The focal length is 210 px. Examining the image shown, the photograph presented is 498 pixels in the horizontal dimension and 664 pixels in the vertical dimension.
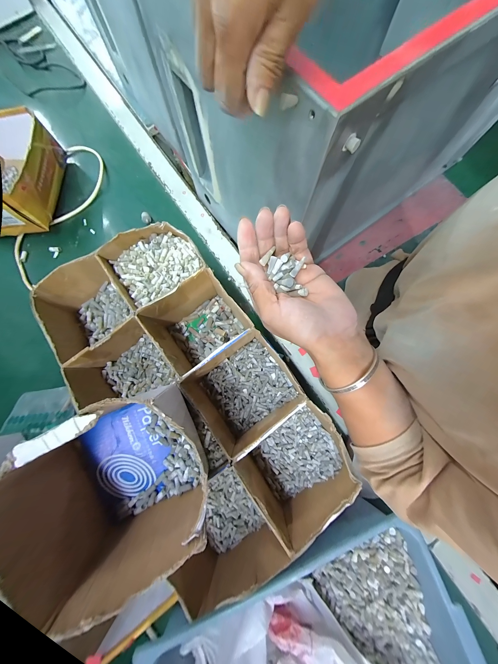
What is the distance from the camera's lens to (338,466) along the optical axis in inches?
12.76

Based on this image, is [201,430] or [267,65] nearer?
[267,65]

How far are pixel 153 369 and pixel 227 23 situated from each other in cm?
39.3

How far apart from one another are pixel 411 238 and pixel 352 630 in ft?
2.222

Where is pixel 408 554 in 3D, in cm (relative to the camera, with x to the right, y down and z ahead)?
(21.1, 29.5, 27.7)

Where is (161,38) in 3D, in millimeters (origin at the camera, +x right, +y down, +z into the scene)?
(-98, -331, 236)

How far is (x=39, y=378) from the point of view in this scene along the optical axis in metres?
0.410

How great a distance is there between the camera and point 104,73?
1.792 ft

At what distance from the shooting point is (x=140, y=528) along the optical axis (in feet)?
0.720

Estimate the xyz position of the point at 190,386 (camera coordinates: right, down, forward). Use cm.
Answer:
(-9.0, 8.3, 32.0)

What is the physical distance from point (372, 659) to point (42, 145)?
111.3 cm

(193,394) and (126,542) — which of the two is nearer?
(126,542)

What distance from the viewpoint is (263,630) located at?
0.796 ft

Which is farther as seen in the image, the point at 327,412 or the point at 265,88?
the point at 327,412

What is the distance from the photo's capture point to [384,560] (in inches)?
10.96

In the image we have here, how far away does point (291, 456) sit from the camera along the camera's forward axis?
13.90 inches

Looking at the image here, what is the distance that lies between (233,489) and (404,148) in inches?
21.35

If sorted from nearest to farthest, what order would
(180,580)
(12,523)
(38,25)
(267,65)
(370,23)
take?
(267,65)
(12,523)
(180,580)
(370,23)
(38,25)

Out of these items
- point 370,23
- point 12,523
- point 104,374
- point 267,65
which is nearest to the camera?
point 267,65

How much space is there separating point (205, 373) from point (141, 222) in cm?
38.2

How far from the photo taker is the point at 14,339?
0.425 m

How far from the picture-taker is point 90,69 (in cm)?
55.8

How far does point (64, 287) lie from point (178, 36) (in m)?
0.359
